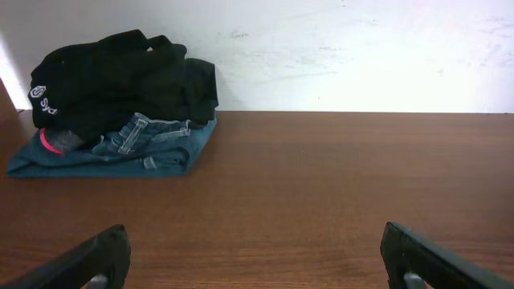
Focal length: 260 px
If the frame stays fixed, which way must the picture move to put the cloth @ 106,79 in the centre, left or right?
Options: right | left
right
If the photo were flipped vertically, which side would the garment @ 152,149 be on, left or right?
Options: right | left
left
